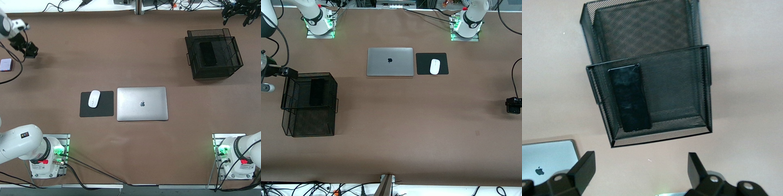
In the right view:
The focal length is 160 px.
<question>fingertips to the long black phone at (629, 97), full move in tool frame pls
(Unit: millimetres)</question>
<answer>41 left / 39 up / 196 forward</answer>
